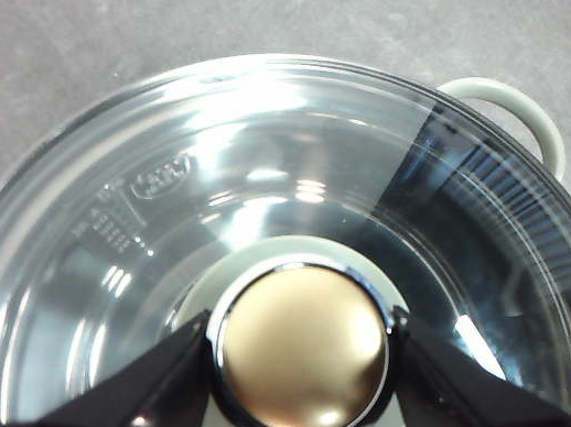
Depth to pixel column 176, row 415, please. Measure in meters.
Close to 0.114 m.
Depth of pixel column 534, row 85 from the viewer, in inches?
It's about 15.0 in away.
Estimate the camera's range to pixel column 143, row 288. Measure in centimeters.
It's about 22.5 cm away.
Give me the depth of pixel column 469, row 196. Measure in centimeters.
It's about 21.2 cm away.
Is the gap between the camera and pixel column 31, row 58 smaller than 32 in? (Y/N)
Y
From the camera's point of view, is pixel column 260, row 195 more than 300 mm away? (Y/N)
N
